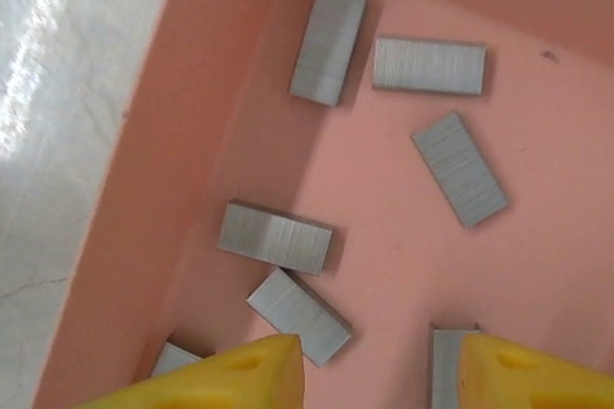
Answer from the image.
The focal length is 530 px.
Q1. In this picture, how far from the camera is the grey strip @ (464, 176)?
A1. In this image, the depth of the grey strip @ (464, 176) is roughly 130 millimeters.

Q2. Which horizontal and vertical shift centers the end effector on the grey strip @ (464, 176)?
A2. To point right at the grey strip @ (464, 176), I need to shift 21 millimeters right and 13 millimeters up.

